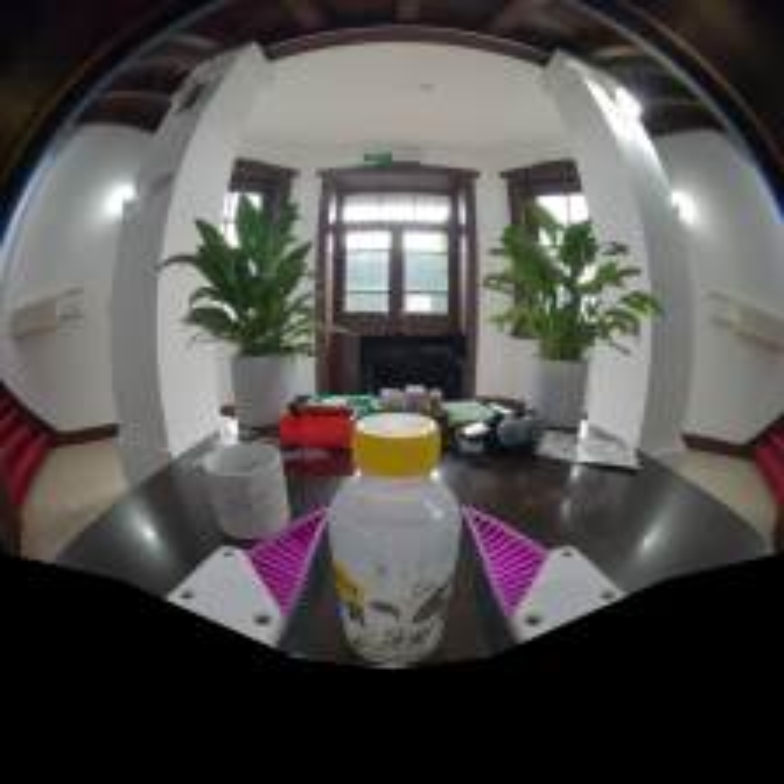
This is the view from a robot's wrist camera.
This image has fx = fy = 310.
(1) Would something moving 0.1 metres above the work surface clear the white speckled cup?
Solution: Yep.
